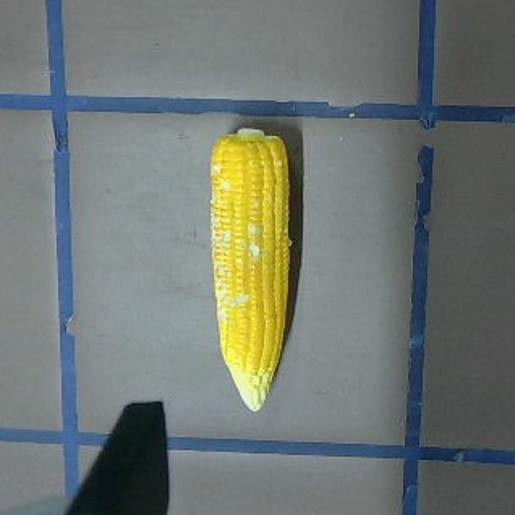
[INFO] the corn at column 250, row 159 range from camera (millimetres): 442
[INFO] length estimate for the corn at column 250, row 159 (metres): 0.184
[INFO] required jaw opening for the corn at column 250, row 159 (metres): 0.044
